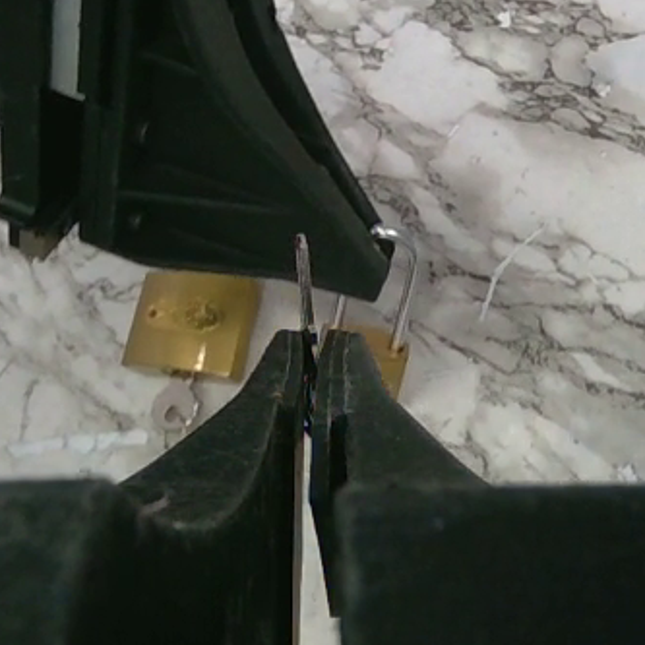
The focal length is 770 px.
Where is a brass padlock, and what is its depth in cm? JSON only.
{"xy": [192, 324], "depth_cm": 28.6}
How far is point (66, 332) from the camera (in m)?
0.321
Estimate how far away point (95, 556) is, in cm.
3.2
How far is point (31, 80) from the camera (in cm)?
16.9
